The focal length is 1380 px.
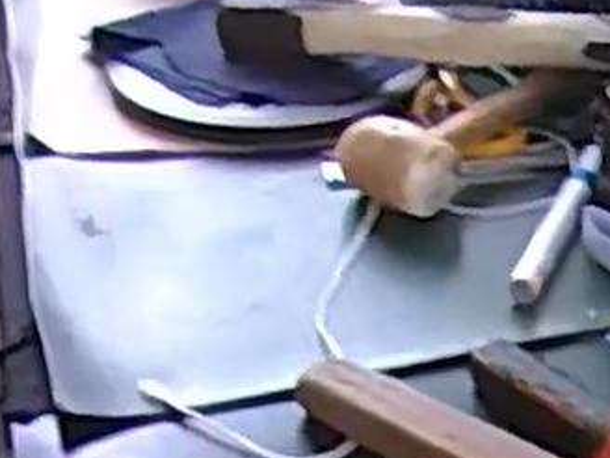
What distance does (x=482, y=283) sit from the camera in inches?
26.76

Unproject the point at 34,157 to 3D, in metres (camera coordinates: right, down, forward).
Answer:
(-0.149, -0.040, 0.800)

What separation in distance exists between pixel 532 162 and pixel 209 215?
0.188 meters

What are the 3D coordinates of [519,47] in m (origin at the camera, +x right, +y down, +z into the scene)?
(0.127, -0.108, 0.807)

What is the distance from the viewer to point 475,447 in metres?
0.557

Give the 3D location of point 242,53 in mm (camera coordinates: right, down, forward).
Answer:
(-39, -113, 902)

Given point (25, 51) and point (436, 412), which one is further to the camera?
point (25, 51)

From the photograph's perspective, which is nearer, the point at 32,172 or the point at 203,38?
the point at 32,172

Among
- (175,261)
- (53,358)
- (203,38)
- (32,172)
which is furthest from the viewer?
(203,38)

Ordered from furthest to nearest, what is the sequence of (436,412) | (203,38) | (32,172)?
(203,38), (32,172), (436,412)

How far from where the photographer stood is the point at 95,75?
2.980 ft

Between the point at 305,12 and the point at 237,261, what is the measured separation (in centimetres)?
21.4

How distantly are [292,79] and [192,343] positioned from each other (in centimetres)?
25.0

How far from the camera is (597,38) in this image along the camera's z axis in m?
0.788

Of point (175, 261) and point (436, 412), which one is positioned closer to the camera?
point (436, 412)

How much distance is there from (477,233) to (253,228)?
0.385 ft

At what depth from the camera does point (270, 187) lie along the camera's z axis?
0.787 metres

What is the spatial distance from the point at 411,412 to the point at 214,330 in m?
0.127

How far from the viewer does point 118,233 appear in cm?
74.7

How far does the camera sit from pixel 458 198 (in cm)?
75.5

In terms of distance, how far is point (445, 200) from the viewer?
73.0 centimetres

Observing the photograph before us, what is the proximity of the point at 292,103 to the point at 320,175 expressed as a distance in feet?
0.197

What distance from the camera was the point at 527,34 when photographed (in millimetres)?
803
